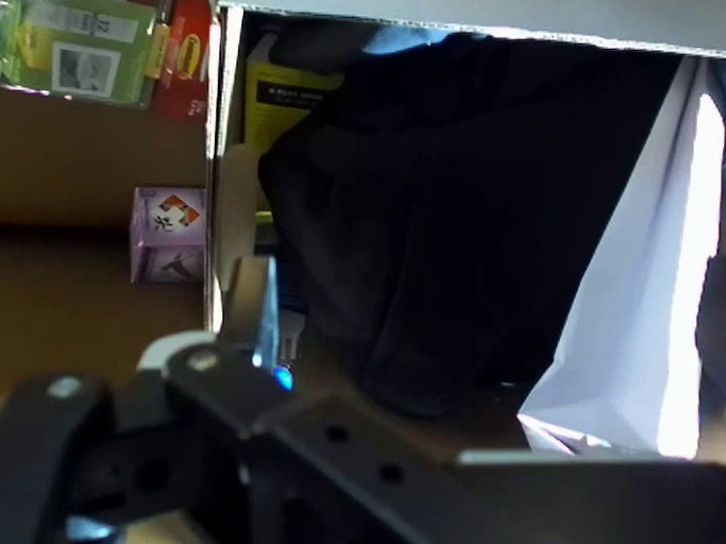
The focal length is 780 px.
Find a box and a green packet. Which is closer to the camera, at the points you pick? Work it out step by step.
Box: pixel (166, 233), depth ~ 64.5 cm
Green packet: pixel (71, 29), depth ~ 55.0 cm
Depths: 55.0 < 64.5
Answer: green packet
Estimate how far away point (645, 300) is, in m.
0.370
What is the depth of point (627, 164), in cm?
45.9
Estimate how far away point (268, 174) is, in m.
0.534
